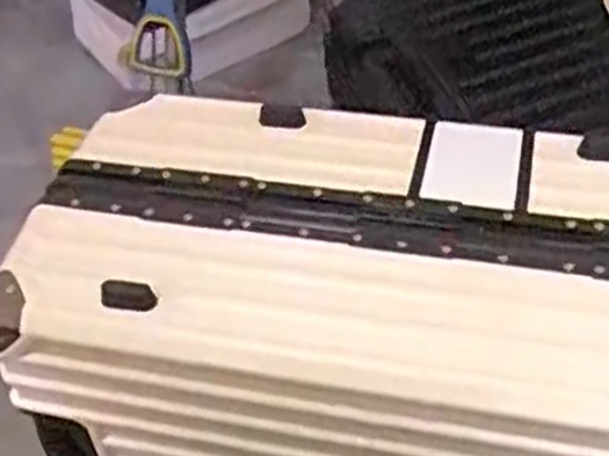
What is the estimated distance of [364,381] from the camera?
23.06 inches

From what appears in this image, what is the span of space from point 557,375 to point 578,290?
63 mm

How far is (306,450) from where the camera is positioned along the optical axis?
2.133 feet

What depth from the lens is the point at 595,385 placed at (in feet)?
1.848

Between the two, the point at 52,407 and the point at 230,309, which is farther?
the point at 52,407

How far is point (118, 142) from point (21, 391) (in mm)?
215

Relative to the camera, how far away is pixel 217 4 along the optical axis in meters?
1.416

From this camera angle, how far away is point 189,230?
2.211ft

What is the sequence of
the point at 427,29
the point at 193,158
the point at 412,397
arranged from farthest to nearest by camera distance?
the point at 427,29 → the point at 193,158 → the point at 412,397

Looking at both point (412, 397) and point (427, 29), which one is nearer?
point (412, 397)

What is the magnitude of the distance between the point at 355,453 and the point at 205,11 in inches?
37.58

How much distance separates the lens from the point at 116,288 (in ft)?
2.066

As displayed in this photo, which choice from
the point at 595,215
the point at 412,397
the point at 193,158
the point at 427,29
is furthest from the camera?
the point at 427,29

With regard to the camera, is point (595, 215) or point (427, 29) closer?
point (595, 215)

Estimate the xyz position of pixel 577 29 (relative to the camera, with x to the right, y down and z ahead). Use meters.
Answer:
(0.319, -0.232, 1.012)

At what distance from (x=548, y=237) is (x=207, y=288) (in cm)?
24.6

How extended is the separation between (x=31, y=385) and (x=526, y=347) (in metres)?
0.374

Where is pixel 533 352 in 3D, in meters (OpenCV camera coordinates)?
(0.149, 0.081, 0.578)

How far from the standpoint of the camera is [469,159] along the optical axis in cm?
68.8

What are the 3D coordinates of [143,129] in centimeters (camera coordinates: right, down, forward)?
(-13.8, -8.5, 75.8)

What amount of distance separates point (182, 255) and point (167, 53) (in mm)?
602

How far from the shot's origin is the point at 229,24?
1.465 m

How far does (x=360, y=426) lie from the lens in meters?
0.604
